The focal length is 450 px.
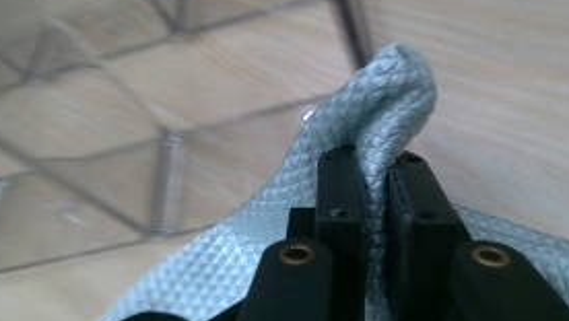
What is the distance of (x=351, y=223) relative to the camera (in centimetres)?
7.3

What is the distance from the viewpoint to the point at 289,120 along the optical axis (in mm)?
162

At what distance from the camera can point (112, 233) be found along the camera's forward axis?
0.16 metres

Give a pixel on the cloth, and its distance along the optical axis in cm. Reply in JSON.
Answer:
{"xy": [382, 97], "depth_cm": 9.4}

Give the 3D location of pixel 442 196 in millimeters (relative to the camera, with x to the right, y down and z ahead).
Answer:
(28, 6, 79)

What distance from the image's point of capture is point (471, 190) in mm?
123

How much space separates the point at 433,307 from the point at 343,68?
110mm

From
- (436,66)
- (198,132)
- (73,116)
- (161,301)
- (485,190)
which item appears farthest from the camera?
(73,116)

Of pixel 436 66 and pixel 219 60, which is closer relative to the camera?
pixel 436 66

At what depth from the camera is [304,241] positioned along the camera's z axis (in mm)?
72

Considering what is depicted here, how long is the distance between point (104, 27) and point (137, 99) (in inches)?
2.73

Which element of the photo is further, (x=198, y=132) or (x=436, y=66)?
(x=198, y=132)

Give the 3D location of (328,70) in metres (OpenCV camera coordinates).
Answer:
(0.017, -0.034, 0.168)

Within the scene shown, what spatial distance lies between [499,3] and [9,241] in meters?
0.20

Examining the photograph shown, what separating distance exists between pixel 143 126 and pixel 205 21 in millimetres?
61

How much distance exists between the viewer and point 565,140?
0.395ft

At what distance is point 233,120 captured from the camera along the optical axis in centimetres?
17.1

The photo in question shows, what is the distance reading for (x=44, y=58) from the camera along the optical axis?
24.6cm
